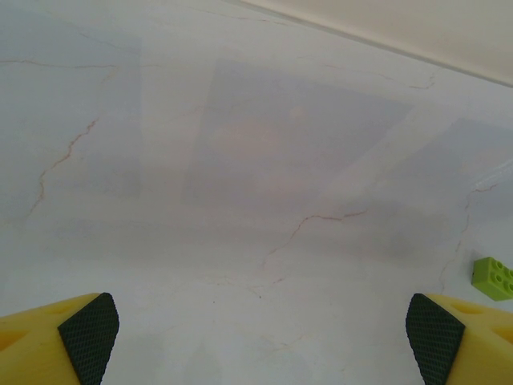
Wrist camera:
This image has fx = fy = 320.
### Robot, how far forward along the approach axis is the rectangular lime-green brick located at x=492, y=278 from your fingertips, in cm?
around 17.8 cm

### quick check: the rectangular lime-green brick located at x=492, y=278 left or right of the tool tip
right

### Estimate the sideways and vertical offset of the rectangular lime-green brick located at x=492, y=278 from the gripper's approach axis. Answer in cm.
right: 23.5 cm, down: 14.3 cm

